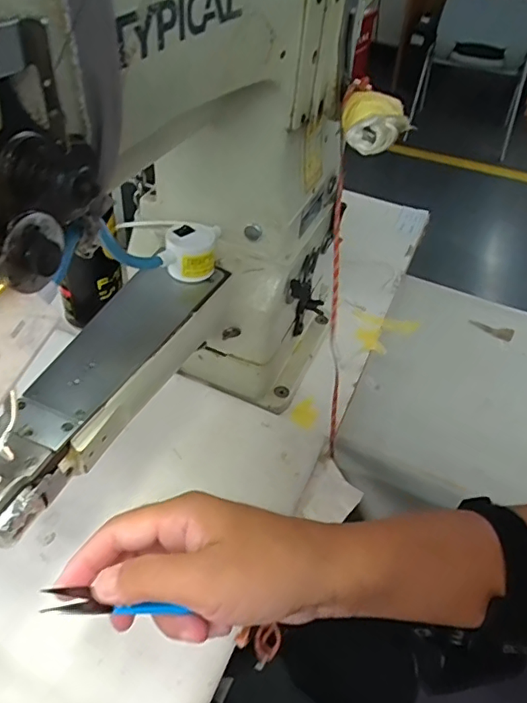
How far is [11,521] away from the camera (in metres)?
0.27

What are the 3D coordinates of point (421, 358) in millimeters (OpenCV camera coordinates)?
(266, 12, 892)

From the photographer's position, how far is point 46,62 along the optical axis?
159 millimetres

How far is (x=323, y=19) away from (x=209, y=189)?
13.8 cm

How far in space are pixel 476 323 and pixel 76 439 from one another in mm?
815

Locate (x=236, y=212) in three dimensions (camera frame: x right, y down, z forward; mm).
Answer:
(-21, -108, 412)

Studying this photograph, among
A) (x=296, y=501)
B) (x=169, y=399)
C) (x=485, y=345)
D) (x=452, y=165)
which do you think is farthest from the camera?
(x=452, y=165)

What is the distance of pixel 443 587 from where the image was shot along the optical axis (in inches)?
11.76

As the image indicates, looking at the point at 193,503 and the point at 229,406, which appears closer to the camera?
the point at 193,503

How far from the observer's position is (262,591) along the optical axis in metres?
0.26

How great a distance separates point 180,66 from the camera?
24.5 centimetres

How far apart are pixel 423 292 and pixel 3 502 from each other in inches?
32.75

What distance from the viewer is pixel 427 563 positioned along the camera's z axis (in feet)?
0.97

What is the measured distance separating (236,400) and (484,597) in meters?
0.26

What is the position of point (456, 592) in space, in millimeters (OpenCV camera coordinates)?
(109, 137, 300)

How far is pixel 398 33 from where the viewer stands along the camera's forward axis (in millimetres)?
2402

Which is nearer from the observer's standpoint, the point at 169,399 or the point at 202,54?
the point at 202,54

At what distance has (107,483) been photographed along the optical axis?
42.6cm

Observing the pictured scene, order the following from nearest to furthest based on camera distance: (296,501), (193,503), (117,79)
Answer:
(117,79), (193,503), (296,501)

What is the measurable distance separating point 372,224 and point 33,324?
0.65m

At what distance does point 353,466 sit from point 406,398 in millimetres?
149

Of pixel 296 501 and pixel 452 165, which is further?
pixel 452 165

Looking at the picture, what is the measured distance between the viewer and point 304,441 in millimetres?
473
